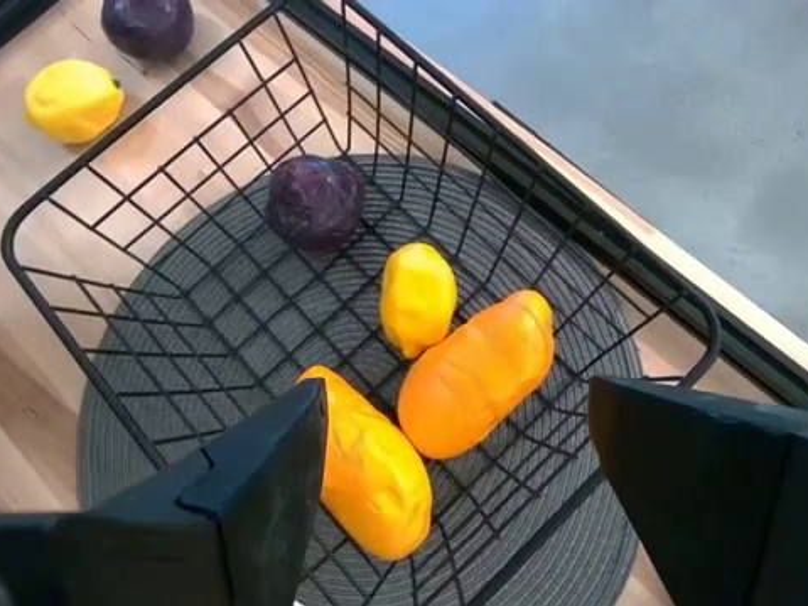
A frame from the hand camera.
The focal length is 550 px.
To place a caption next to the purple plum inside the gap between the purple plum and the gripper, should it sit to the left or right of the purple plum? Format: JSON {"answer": "right"}
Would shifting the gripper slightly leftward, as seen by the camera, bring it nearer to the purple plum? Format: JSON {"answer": "yes"}
